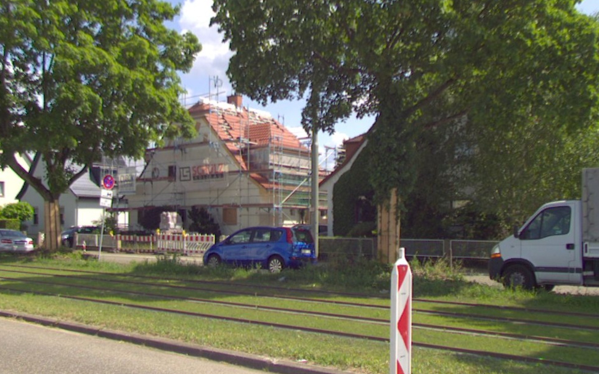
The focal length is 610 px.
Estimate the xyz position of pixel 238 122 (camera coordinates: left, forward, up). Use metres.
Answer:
(4.36, 43.39, 4.39)

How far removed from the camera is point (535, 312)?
37.4ft

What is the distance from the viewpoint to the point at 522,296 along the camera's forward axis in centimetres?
1284

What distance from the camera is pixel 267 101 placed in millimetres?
19726

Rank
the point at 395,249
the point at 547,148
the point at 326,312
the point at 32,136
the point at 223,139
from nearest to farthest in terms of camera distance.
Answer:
1. the point at 326,312
2. the point at 395,249
3. the point at 547,148
4. the point at 32,136
5. the point at 223,139

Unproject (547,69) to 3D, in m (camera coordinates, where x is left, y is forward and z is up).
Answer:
(-5.88, 15.42, 2.72)

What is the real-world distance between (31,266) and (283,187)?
18.5 meters

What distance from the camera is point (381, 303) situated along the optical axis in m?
12.5

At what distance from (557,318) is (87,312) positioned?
788 centimetres

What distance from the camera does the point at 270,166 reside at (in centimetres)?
3782

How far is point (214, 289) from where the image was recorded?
1488cm

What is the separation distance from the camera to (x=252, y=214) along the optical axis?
123 feet

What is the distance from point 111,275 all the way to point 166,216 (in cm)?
1749

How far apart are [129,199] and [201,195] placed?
24.6ft

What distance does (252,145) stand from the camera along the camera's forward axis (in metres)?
39.2

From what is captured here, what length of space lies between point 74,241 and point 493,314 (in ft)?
108

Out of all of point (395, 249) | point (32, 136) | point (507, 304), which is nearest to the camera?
point (507, 304)

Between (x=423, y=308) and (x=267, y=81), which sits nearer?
(x=423, y=308)

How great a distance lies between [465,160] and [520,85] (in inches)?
426

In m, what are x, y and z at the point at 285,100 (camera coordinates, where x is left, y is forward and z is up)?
(0.46, 19.39, 2.62)

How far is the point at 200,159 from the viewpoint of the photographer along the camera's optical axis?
40343mm

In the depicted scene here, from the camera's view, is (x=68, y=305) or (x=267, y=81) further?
(x=267, y=81)

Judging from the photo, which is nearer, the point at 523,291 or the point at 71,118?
the point at 523,291
